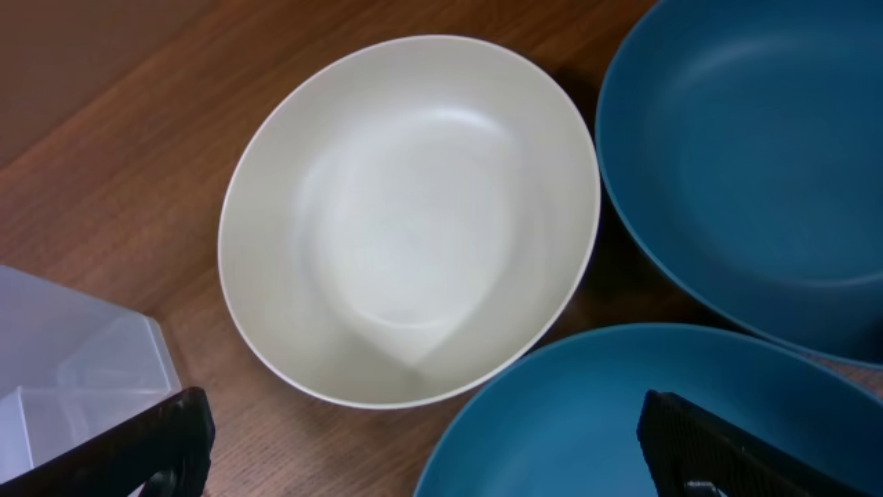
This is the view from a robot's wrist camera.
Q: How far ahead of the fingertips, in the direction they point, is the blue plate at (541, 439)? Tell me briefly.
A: That'd be 3.1 inches.
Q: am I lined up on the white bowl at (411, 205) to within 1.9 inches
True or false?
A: true
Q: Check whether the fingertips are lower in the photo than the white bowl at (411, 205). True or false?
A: True.
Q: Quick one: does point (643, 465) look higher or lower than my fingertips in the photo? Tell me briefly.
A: Point (643, 465) is lower in the photo.
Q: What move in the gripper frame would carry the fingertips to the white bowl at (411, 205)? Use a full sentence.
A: Move the gripper 0.7 inches left, 0.8 inches down and 7.5 inches forward.
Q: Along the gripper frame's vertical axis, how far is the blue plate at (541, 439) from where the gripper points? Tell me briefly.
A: 3.8 inches down.
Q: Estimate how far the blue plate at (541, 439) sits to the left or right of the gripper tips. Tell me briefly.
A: 1.9 inches right or so.
